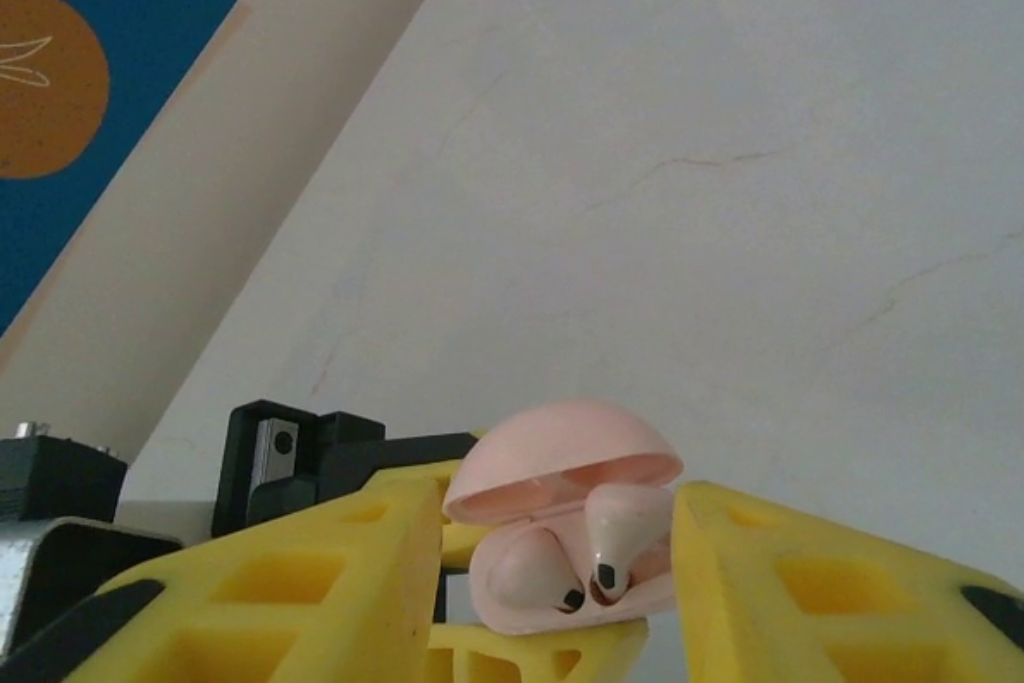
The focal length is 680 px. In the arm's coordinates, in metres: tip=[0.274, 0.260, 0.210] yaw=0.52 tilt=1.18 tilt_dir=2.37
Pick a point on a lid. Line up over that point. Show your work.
Lid: pixel (553, 451)
Where the gripper would land: (644, 550)
Gap right in the picture ≈ -0.012 m
Gap up in the picture ≈ 0.016 m
Picture right, in the arm's axes = (cos(yaw), sin(yaw)) = (cos(0.52), sin(0.52)) = (0.868, 0.497)
Picture up, in the arm's axes = (-sin(yaw), cos(yaw)) = (-0.497, 0.868)
Move = gap right × picture right + gap up × picture up = -0.012 × (0.868, 0.497) + 0.016 × (-0.497, 0.868) = (-0.018, 0.008) m
Target = tip + move = (0.274, 0.260) + (-0.018, 0.008) = (0.256, 0.268) m
Length of the move = √((-0.018)² + 0.008²) = 0.01970 m
Lined up before moving (within 0.02 m)? 0.01970 < 0.02, so yes
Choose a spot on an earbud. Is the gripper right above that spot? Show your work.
Earbud: pixel (534, 575)
Where the gripper would land: (644, 550)
Gap right in the picture ≈ -0.022 m
Gap up in the picture ≈ -0.001 m
Picture right, in the arm's axes = (cos(yaw), sin(yaw)) = (cos(0.52), sin(0.52)) = (0.868, 0.497)
Picture up, in the arm's axes = (-sin(yaw), cos(yaw)) = (-0.497, 0.868)
Move = gap right × picture right + gap up × picture up = -0.022 × (0.868, 0.497) + (-0.001) × (-0.497, 0.868) = (-0.019, -0.012) m
Target = tip + move = (0.274, 0.260) + (-0.019, -0.012) = (0.255, 0.248) m
Length of the move = √((-0.019)² + (-0.012)²) = 0.022 m
Lined up (within 0.02 m)? 0.022 ≥ 0.02, so no
